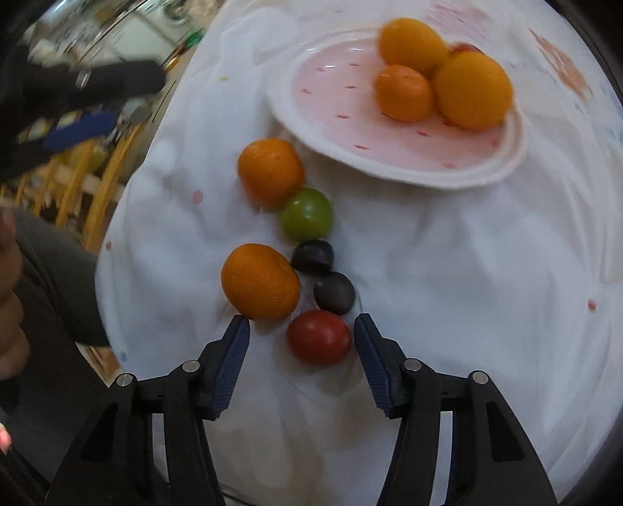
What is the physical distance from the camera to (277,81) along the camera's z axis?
14.5cm

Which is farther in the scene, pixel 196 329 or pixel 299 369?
pixel 196 329

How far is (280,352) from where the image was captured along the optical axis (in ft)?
0.408

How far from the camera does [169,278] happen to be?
0.509ft

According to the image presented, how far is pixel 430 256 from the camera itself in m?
0.116

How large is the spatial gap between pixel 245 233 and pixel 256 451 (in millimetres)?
142

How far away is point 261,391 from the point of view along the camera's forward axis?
0.121 m

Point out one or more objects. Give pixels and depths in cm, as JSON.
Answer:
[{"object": "red tomato", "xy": [319, 338], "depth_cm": 10.4}, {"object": "small orange", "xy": [260, 280], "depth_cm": 11.2}, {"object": "green fruit", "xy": [307, 213], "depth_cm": 12.7}, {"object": "pink plate", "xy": [389, 152], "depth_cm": 13.5}]

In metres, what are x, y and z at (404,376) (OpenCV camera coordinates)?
(0.034, 0.040, 0.069)

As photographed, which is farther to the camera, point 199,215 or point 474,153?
point 199,215

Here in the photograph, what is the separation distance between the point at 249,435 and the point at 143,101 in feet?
6.649

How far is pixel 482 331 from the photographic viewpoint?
0.297 ft

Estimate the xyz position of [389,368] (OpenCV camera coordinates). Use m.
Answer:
(0.030, 0.037, 0.073)

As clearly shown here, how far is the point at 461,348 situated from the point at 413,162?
11.0 cm

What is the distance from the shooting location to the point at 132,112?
113.0 centimetres

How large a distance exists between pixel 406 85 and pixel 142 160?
1514 mm

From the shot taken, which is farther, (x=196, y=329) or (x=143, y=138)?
(x=143, y=138)

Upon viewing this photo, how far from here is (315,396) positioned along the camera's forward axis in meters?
0.112
